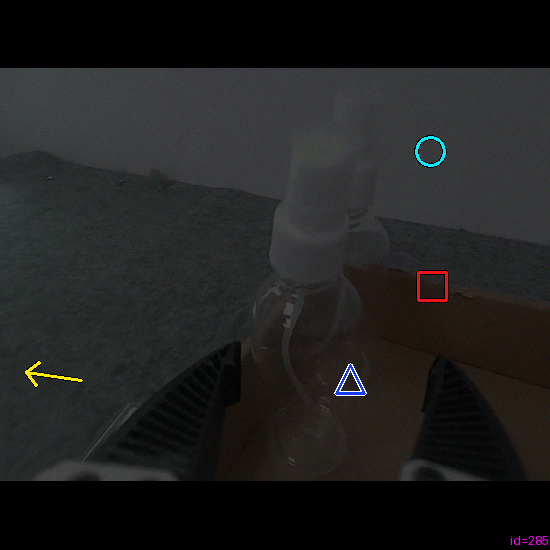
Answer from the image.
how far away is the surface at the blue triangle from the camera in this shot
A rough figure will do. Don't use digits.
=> twenty-two centimetres
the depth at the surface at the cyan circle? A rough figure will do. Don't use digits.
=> thirty-three centimetres
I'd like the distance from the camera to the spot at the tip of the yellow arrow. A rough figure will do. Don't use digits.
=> twenty-four centimetres
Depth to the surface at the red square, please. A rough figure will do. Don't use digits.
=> twenty-one centimetres
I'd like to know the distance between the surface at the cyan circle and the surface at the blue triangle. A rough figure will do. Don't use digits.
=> twenty-one centimetres
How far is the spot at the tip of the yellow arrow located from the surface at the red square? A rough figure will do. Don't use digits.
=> twenty-four centimetres
